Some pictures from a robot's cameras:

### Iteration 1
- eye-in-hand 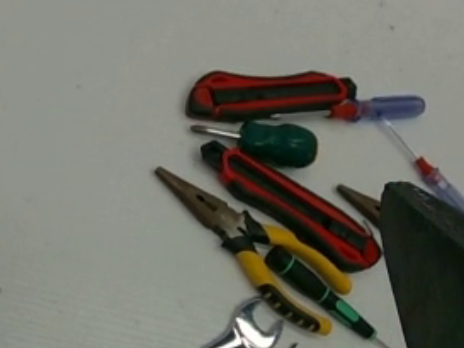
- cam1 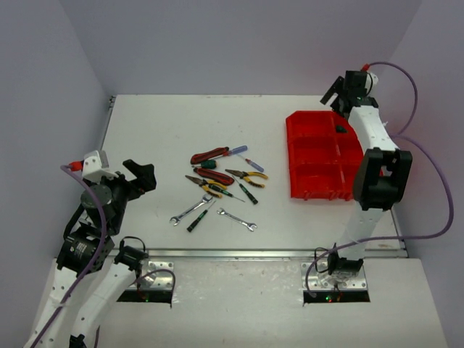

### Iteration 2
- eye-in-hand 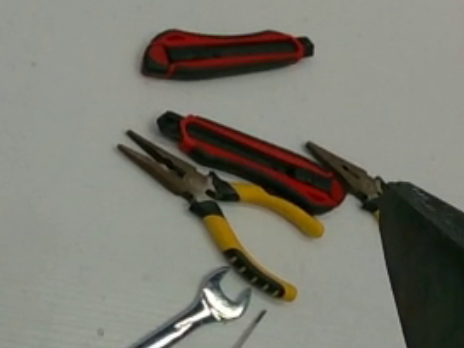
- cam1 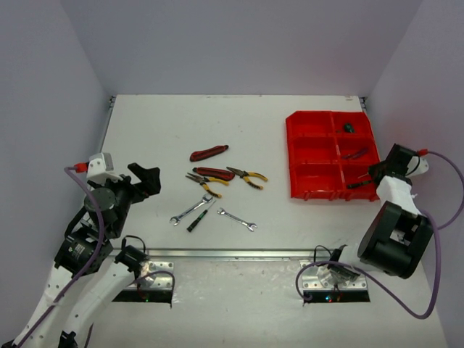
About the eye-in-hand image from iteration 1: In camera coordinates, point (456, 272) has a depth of 11 centimeters.
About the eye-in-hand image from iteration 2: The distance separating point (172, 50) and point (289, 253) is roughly 17 centimeters.
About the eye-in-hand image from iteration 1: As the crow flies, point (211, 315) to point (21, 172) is 16 centimeters.
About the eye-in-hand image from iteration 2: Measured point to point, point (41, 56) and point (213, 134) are 13 centimeters apart.
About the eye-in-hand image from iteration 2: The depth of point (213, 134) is 49 centimeters.
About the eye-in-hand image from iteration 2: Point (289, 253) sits 49 centimeters from the camera.
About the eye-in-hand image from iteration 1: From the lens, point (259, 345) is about 45 centimeters away.
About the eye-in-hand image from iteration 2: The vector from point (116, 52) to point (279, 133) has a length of 14 centimeters.
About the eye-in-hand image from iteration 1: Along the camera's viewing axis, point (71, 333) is 41 centimeters out.
